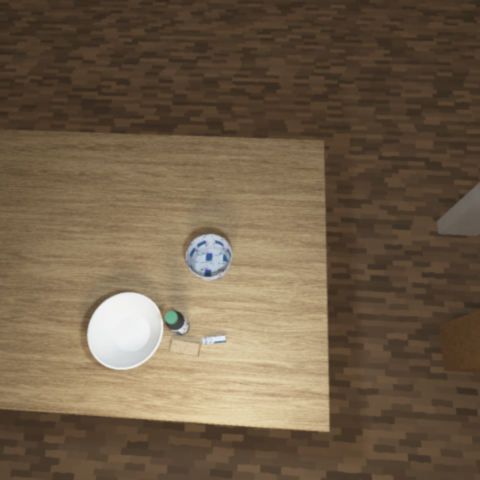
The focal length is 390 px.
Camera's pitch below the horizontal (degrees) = 69
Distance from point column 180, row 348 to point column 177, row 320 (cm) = 12.8
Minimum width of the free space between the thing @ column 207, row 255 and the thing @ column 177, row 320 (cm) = 10.8
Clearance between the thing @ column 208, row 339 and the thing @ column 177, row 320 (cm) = 4.6
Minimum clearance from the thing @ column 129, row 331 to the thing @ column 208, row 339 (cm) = 11.0
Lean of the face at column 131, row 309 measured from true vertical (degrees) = 41
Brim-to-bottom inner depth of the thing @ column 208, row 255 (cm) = 7.9
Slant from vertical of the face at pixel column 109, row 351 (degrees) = 39
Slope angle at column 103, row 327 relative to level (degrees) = 52
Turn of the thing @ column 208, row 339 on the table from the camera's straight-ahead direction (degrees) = 89
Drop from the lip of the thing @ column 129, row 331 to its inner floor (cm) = 6.1
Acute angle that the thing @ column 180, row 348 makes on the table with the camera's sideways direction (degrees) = 9
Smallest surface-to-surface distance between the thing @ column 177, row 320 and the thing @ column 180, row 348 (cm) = 1.6
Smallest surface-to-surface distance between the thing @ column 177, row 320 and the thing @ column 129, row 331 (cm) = 1.4
